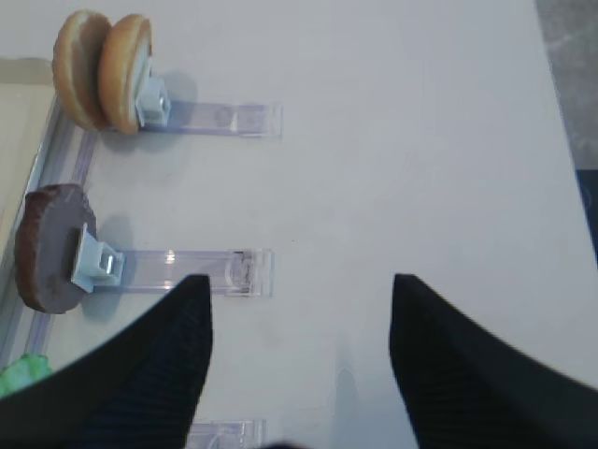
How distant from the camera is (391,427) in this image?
1.068ft

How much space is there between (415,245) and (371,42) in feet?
0.743

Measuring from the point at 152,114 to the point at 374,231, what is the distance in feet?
0.722

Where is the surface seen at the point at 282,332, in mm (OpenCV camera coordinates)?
(-15, 94, 349)

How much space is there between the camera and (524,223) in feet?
1.303

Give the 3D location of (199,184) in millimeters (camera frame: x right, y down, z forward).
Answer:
(-90, -22, 399)

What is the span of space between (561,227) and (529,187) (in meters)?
0.043

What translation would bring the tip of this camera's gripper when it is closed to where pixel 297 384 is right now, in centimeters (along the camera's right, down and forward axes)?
(-0.3, 10.2, 21.2)

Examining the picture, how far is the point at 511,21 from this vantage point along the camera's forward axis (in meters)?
0.498

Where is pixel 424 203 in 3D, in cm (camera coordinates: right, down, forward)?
(10.8, -0.6, 40.2)

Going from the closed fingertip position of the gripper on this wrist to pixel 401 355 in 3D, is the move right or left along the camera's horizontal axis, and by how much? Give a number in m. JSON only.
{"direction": "right", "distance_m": 0.025}

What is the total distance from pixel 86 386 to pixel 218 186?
337 mm

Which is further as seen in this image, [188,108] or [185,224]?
[188,108]

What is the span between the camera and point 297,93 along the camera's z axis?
1.465 ft

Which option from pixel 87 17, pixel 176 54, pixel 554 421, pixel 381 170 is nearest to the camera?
pixel 554 421

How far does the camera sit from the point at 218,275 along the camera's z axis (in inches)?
14.39

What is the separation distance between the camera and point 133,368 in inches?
2.92

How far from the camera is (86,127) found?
36.9 centimetres

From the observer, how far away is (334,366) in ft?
1.118

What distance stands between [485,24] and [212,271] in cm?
38.8

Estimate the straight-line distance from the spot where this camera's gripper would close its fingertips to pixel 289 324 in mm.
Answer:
239

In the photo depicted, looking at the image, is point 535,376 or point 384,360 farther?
point 384,360

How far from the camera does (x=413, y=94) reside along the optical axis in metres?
0.452

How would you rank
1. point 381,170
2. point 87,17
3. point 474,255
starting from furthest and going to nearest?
point 381,170, point 474,255, point 87,17

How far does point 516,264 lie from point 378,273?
116 mm

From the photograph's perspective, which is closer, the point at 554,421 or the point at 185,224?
the point at 554,421

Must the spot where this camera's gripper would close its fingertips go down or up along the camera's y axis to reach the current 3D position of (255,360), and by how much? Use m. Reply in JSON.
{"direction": "down", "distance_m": 0.087}
